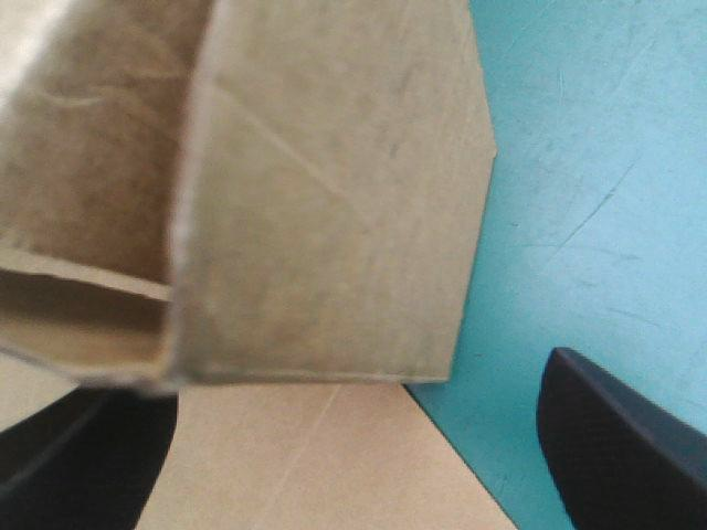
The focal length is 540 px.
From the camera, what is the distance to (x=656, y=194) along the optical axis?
0.210 metres

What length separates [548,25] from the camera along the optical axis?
0.774ft

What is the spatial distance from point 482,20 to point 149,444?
219 millimetres

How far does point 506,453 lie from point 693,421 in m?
0.066

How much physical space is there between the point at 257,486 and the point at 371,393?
0.066 metres

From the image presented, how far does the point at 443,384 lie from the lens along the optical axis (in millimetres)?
223

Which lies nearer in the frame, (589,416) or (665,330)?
(589,416)

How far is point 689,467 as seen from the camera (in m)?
0.075

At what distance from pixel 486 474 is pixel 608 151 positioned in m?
0.135

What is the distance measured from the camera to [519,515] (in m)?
0.206

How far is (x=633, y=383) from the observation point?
0.202 meters

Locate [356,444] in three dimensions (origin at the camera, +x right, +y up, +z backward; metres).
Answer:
(0.002, -0.086, -0.230)

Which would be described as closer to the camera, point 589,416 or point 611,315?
point 589,416

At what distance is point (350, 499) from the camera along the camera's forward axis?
22.6 cm

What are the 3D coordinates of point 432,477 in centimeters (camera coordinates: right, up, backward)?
(3.2, -9.4, -21.7)

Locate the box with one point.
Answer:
(331, 199)

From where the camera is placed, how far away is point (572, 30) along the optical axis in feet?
0.762

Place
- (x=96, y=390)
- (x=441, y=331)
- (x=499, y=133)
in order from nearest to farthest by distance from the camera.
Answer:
(x=96, y=390) → (x=441, y=331) → (x=499, y=133)
